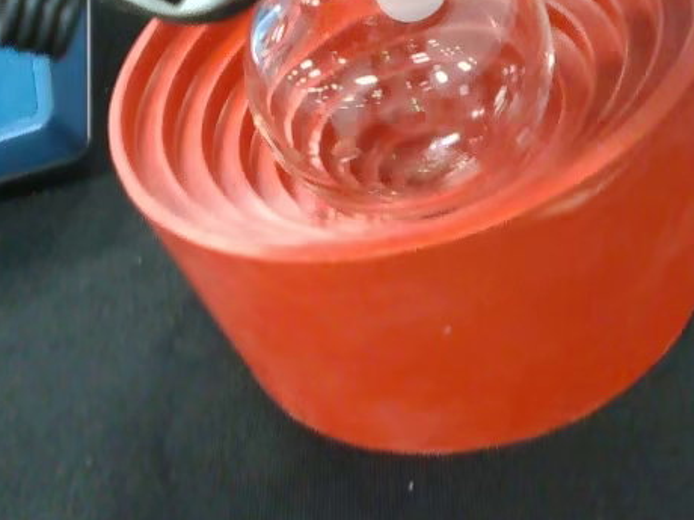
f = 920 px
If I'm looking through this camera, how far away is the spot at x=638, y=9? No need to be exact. 6 in
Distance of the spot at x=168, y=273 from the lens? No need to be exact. 8 in
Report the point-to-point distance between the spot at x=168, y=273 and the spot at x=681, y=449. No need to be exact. 4 in
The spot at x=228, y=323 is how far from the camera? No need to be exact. 6 in
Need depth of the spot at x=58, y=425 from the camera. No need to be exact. 7 in
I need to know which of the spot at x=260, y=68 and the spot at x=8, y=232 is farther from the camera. the spot at x=8, y=232
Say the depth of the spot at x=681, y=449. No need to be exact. 5 in
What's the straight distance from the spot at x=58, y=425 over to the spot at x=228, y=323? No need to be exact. 2 in
